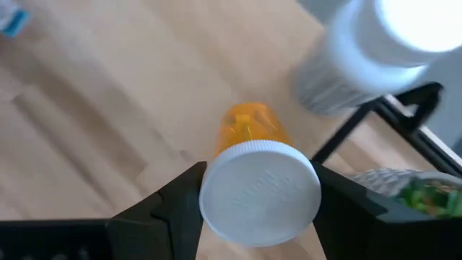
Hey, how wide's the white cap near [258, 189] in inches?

~1.7 inches

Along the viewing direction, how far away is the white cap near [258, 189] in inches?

~3.2 inches

